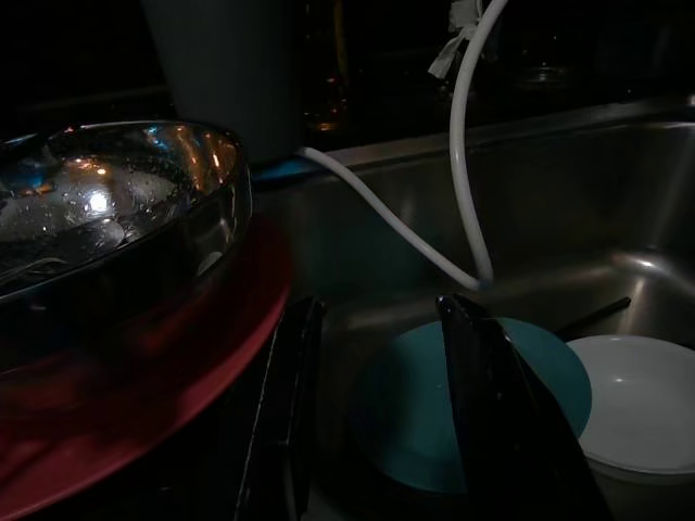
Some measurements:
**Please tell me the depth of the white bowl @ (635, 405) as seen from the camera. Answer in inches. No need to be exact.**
15 in.

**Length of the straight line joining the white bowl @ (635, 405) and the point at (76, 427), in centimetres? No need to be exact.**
42 cm.

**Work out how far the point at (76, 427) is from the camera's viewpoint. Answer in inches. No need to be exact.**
6 in.

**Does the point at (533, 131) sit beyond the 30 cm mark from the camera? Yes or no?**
Yes.

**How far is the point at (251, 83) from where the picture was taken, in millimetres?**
343 mm.

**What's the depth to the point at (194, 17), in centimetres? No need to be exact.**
31 cm.

